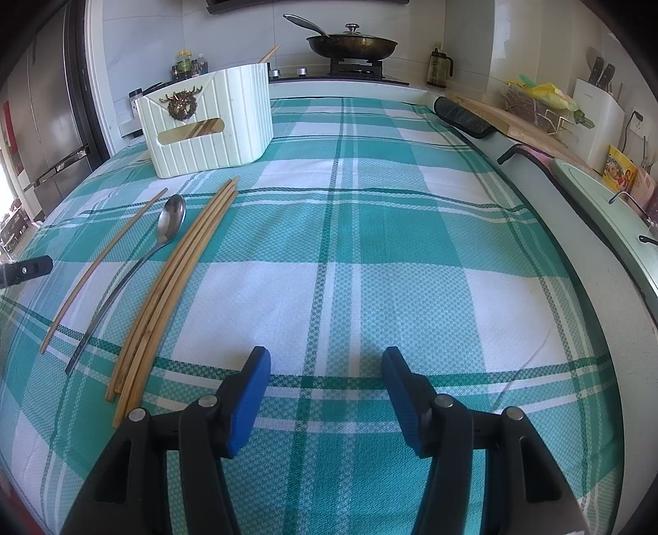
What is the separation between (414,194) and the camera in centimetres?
22.0

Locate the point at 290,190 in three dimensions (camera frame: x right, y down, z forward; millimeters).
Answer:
(-32, -88, 224)

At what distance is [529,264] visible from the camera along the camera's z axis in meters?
0.160

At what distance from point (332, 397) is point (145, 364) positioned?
10.7 cm

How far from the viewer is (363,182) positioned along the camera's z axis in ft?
0.770

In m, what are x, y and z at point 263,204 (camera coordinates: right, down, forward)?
(-0.053, -0.070, 0.209)

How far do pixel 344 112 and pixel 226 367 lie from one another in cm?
52.4

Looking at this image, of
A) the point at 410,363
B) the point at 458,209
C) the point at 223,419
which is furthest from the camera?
the point at 458,209

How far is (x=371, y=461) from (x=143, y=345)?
0.139 metres

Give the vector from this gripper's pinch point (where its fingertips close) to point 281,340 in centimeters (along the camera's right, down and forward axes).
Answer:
(-2.4, -0.7, 0.1)

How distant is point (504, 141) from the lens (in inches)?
8.93

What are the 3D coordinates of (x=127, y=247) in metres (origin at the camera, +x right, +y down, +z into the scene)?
(-0.186, -0.035, 0.183)

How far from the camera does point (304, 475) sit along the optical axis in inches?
3.40

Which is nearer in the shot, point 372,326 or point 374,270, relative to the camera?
point 372,326

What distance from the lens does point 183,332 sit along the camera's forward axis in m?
0.131

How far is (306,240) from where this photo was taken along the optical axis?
0.589 feet

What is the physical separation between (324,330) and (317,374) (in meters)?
0.025

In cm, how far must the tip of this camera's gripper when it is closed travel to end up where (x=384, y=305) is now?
4.4

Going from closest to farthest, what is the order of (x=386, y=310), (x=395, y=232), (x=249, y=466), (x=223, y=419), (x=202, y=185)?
(x=223, y=419)
(x=249, y=466)
(x=386, y=310)
(x=395, y=232)
(x=202, y=185)

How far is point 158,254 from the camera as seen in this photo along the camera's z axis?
17.4 centimetres

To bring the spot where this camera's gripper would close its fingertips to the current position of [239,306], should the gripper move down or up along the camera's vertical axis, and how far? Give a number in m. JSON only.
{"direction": "up", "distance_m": 0.023}

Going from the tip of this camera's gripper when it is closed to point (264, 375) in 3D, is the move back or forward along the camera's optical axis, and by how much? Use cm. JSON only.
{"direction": "back", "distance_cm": 2.8}

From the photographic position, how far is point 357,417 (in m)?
0.104

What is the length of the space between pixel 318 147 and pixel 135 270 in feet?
0.856

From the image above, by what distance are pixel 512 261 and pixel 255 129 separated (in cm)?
29.7

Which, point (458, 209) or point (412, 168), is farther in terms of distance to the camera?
point (412, 168)

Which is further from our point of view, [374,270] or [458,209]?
[458,209]
